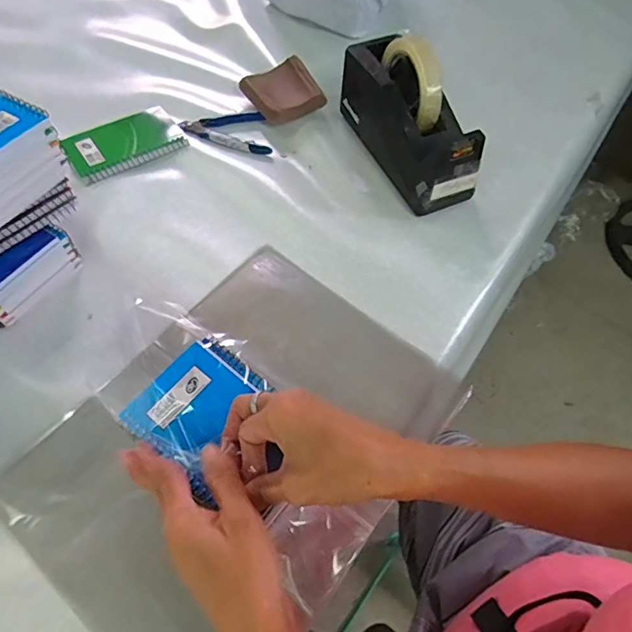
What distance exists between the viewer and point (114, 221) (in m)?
0.527

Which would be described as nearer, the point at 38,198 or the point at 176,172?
the point at 38,198

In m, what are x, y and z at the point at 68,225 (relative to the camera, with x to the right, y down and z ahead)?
(-0.262, -0.096, 0.515)

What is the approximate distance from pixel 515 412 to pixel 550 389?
12.9 cm

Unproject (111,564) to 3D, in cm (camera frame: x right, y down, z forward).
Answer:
(-15.0, 18.3, 36.4)

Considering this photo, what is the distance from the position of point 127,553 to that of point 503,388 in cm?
119.5

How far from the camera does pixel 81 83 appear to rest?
0.638 meters

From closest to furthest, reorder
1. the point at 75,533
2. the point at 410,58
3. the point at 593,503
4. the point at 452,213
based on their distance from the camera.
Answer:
the point at 593,503 < the point at 75,533 < the point at 410,58 < the point at 452,213

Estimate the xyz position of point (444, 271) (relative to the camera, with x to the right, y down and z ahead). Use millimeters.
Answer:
(135, -47, 505)

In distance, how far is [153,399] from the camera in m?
0.376

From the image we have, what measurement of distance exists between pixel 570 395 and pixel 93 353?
1.327 m

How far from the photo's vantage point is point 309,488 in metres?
0.283

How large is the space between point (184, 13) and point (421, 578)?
0.846 metres

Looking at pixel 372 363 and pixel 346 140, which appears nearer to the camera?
pixel 372 363

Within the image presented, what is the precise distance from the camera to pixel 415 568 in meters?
0.579

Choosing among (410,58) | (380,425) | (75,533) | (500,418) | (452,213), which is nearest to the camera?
(75,533)

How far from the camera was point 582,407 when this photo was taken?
53.91 inches

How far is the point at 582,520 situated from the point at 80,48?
2.613ft

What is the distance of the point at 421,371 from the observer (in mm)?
459

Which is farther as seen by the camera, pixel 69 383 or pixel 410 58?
pixel 410 58

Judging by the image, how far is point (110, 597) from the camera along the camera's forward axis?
35.5cm

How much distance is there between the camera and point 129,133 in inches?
23.13

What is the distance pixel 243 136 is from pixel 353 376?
33.7 cm
